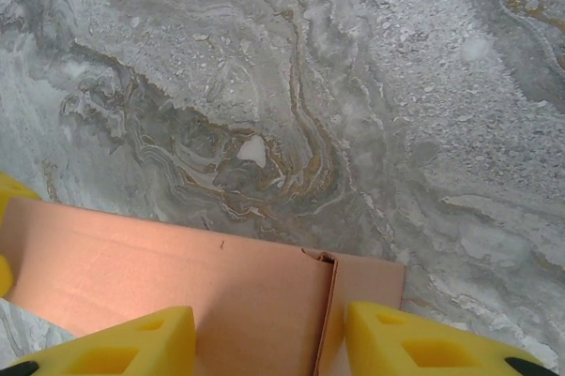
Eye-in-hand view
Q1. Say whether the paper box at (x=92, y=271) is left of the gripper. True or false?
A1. True.

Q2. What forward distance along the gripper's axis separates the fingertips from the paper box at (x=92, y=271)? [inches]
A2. 1.1 inches.

